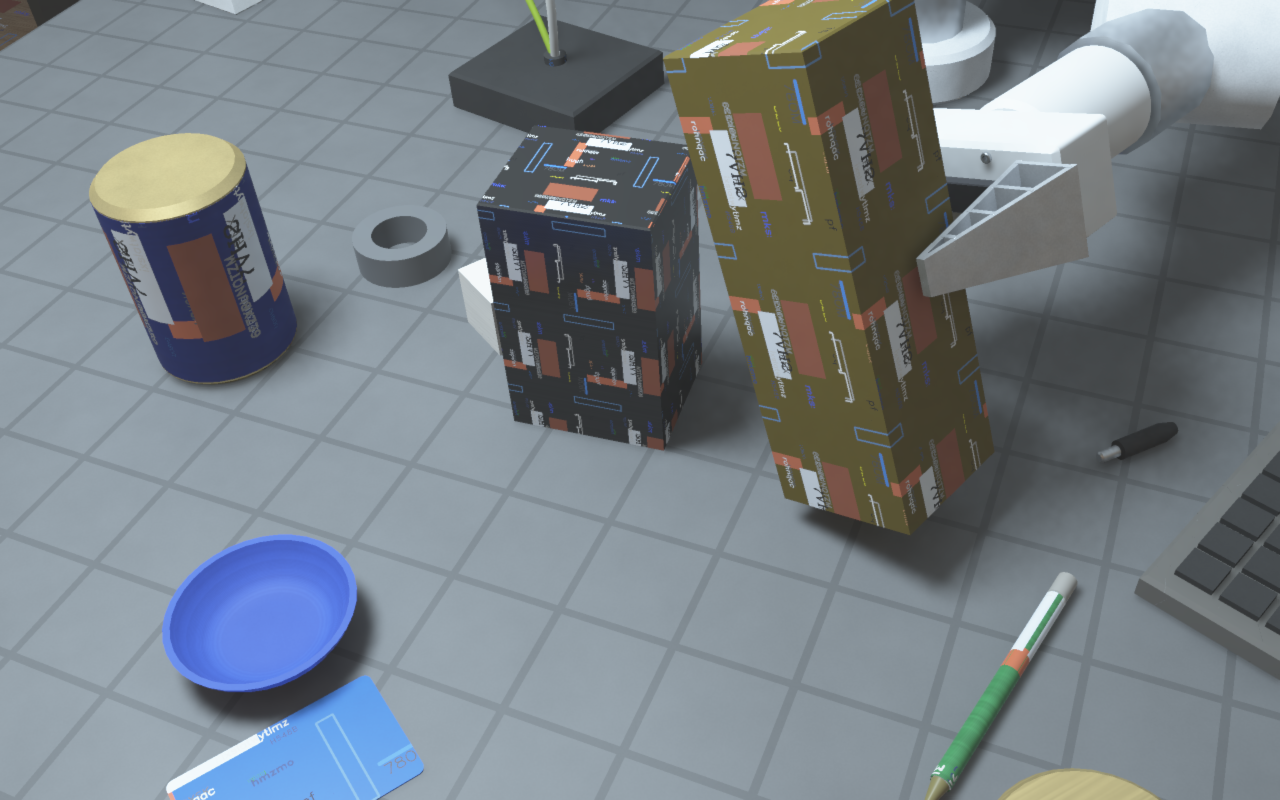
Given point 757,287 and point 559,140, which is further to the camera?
point 559,140

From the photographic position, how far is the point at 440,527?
0.564 meters

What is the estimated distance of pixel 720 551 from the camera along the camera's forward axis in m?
0.544

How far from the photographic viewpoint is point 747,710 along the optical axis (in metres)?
0.485

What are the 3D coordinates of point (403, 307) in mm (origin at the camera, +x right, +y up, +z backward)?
(-131, 51, -683)

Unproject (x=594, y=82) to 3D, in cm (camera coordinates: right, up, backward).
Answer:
(-2.9, 20.5, -79.7)

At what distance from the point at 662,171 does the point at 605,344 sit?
0.081 meters

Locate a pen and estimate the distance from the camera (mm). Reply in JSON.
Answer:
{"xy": [1000, 687], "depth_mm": 477}

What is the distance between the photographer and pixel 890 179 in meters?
0.451

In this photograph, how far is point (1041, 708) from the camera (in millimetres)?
479

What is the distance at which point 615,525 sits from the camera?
1.833 ft

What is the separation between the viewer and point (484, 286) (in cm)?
63.4

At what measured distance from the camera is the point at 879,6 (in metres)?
0.431

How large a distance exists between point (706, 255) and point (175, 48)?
481 mm

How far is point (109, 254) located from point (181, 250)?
0.183 m

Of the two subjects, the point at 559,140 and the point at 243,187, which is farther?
the point at 243,187

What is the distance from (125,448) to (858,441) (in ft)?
1.193

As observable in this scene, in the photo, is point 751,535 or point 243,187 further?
point 243,187
